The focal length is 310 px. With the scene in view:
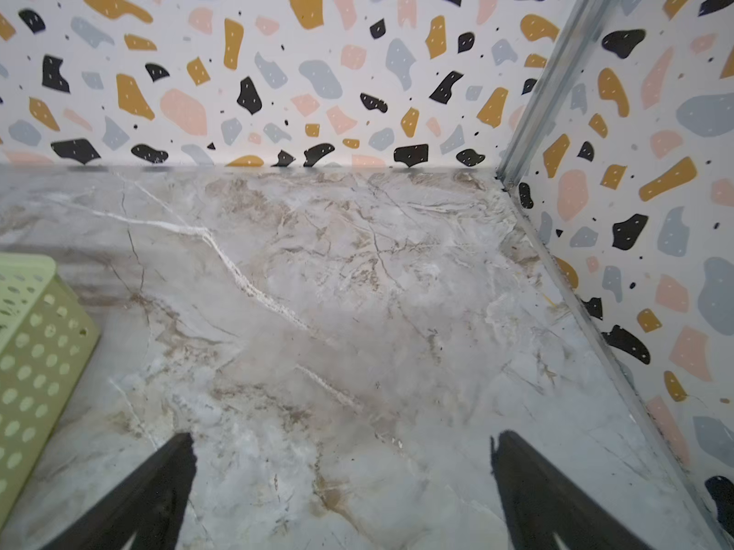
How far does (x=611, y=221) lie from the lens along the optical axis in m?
0.386

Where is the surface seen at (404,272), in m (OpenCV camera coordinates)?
(0.041, -0.002, 0.356)

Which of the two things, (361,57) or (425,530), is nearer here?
(425,530)

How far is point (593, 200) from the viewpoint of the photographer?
0.408 metres

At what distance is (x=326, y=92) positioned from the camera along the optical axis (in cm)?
40.9

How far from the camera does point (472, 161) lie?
52.3 cm

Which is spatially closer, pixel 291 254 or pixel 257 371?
pixel 257 371

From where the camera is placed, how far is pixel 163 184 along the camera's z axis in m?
0.393

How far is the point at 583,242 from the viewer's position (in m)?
0.424

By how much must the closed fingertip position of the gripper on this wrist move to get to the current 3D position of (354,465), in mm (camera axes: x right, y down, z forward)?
(-2, 88, 144)

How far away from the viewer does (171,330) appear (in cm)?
28.0

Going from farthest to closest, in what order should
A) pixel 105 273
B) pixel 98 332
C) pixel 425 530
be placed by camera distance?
pixel 105 273, pixel 98 332, pixel 425 530

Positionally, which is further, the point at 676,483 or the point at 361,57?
the point at 361,57

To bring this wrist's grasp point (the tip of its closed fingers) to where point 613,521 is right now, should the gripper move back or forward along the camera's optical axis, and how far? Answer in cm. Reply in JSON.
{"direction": "back", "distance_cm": 2.9}

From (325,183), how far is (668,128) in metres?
0.373

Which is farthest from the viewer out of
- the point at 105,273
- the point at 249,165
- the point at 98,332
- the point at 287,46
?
the point at 249,165

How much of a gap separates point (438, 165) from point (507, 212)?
139 millimetres

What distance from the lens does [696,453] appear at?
0.311m

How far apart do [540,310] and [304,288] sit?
25.6 cm

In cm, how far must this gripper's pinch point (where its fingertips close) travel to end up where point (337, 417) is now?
17.4

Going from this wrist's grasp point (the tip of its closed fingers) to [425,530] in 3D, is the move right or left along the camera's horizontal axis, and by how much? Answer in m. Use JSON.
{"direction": "right", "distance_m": 0.049}

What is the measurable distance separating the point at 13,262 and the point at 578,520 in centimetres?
33.8

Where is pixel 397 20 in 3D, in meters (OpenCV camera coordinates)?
(0.035, -0.281, 0.364)

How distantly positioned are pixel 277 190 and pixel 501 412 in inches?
13.83

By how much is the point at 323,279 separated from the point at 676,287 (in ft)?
1.151

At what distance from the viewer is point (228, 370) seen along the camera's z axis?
10.49 inches

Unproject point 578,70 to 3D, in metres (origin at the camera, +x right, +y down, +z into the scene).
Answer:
(0.271, -0.248, 0.419)
